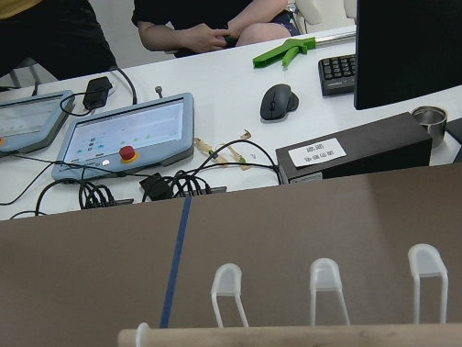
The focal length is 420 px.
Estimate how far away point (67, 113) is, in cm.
102.4
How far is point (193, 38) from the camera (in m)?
1.387
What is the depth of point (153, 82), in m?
1.098
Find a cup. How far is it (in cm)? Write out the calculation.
Location: (431, 117)
Edges: (423, 105), (443, 136)
Size in the image = √((443 - 423)² + (136 - 105)²) = 37 px
Physical size ≈ 6.3 cm
Depth = focal length · physical size / size in the image = 420 · 6.3 / 37 = 71.5 cm
